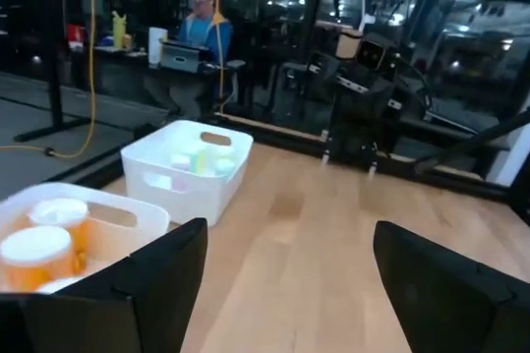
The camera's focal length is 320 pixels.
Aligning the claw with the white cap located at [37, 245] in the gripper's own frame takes 18 cm to the left and 8 cm down.
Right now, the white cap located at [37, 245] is 23 cm from the gripper tips.
